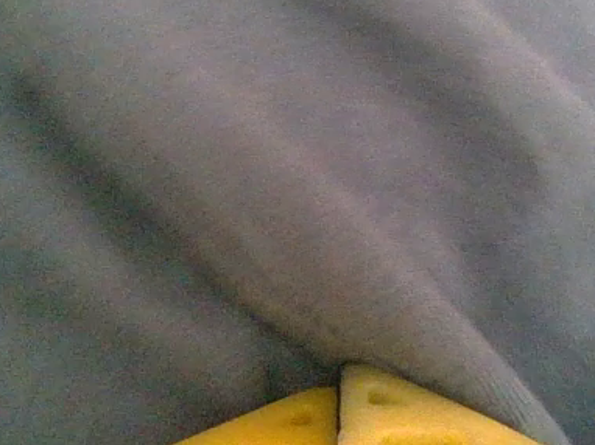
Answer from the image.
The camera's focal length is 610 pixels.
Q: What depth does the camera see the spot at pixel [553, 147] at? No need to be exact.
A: 11cm
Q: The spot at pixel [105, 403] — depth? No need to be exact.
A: 9cm
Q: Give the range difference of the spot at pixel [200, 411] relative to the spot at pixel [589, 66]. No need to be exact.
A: -3cm
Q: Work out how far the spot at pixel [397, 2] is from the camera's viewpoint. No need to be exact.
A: 11cm
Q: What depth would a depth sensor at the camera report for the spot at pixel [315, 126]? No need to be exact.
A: 11cm
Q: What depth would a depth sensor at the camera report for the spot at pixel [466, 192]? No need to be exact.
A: 11cm
